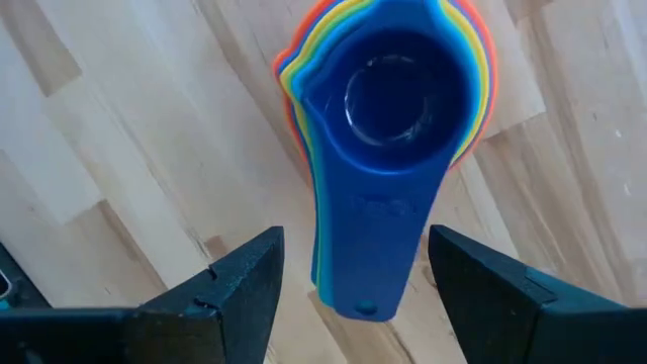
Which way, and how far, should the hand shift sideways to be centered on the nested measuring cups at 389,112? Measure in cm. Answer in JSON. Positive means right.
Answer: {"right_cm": 1.2}
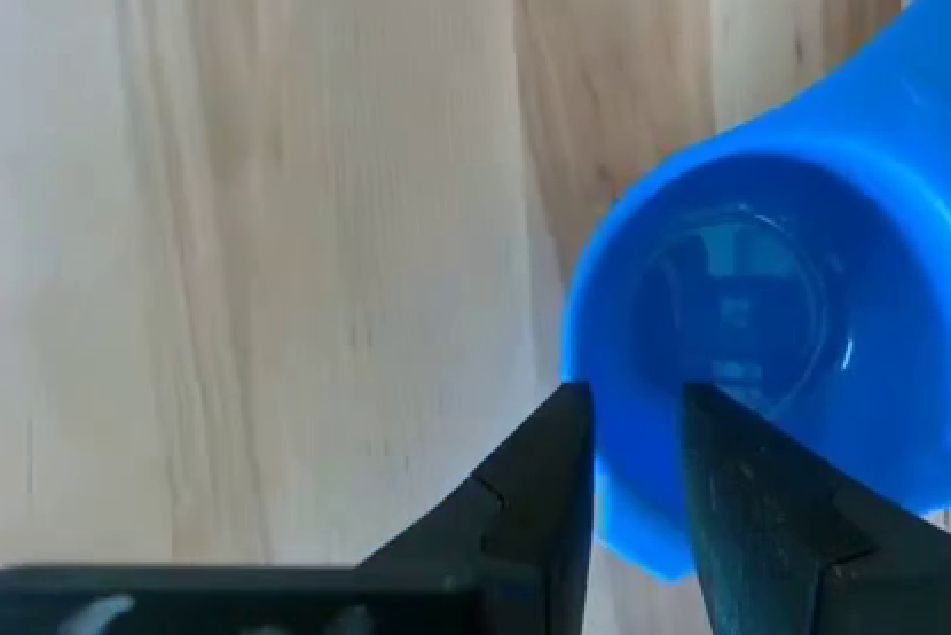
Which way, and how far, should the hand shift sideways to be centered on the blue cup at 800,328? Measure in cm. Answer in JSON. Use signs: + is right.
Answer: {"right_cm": 4.1}
